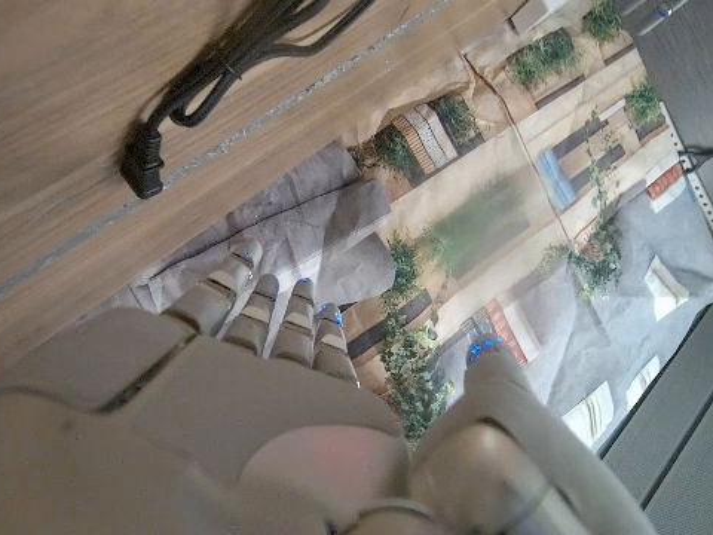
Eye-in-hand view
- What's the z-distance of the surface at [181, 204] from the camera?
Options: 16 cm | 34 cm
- 34 cm
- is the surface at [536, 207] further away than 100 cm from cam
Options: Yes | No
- No
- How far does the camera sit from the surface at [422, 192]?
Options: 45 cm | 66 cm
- 66 cm
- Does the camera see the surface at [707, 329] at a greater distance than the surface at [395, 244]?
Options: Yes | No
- Yes
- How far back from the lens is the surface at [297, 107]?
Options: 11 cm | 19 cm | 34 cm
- 34 cm
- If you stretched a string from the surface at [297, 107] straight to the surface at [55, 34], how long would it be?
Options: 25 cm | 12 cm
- 25 cm
